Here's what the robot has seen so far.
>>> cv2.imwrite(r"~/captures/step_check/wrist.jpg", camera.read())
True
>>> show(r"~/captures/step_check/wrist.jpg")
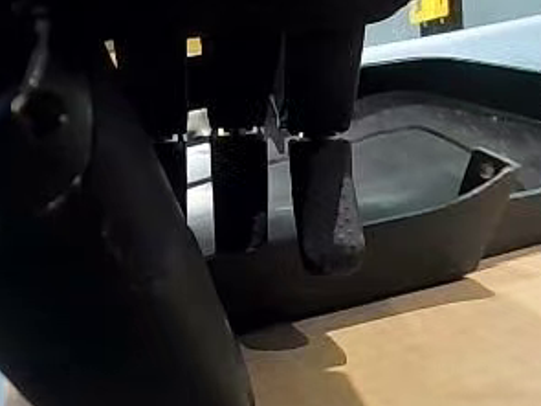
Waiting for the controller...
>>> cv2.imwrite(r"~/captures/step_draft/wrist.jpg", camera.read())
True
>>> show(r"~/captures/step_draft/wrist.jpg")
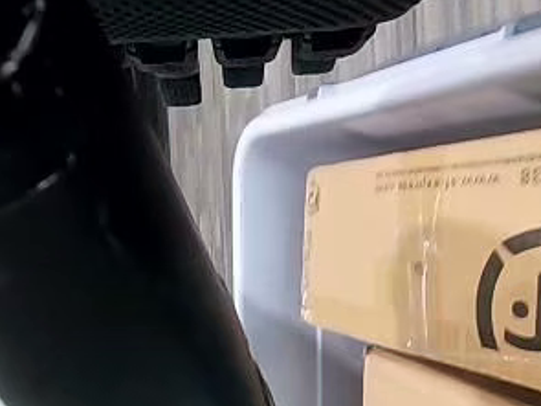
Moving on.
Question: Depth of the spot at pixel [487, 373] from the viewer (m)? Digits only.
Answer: 0.26

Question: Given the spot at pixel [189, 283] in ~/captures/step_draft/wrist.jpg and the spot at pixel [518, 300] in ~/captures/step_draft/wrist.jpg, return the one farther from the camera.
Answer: spot at pixel [518, 300] in ~/captures/step_draft/wrist.jpg

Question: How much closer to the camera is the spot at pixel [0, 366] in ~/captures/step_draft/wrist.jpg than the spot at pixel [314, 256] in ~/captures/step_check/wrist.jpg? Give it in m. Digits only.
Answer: 0.06

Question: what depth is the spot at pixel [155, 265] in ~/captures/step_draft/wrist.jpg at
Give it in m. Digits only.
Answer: 0.07

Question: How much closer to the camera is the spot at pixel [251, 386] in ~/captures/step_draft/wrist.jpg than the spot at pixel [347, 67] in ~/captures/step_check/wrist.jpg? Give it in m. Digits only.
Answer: 0.03

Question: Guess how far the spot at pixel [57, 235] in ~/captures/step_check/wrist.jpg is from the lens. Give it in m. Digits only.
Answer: 0.06

